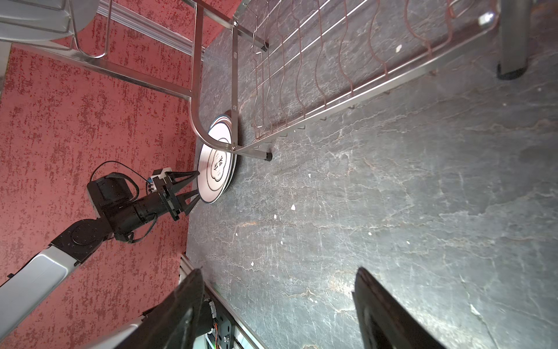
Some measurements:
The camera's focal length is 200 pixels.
How deep is the dish rack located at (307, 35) relative to the fingertips, in the gripper's pointing direction? Report lengths in centimetres. Roughly is fine. Digits only.
33
Tell me how to nudge the arm so it's aiming right at the dish rack. Report lengths in centimetres. Roughly is fine. Digits only. Use signs: + is right and down.
[5, -13]
